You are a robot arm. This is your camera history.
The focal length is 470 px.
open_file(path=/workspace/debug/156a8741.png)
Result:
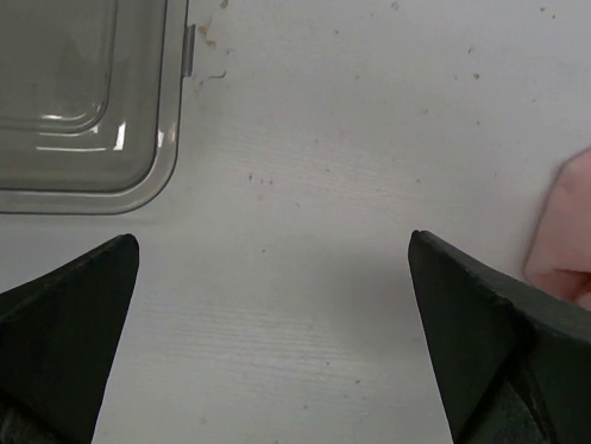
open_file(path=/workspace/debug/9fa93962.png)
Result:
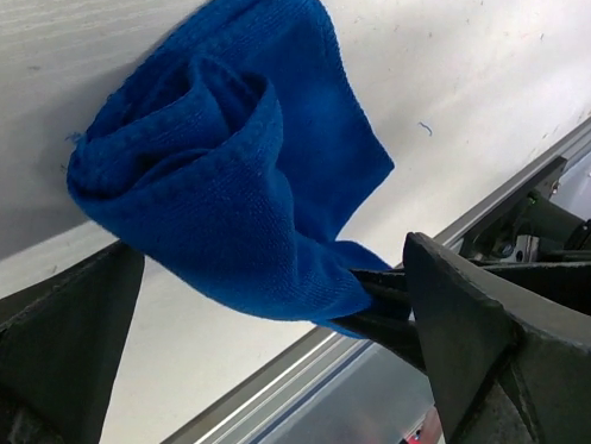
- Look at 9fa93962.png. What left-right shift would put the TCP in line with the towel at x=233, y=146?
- Left 0.9 centimetres
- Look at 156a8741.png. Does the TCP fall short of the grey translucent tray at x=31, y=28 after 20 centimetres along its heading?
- Yes
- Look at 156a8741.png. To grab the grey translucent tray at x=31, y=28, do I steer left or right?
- Left
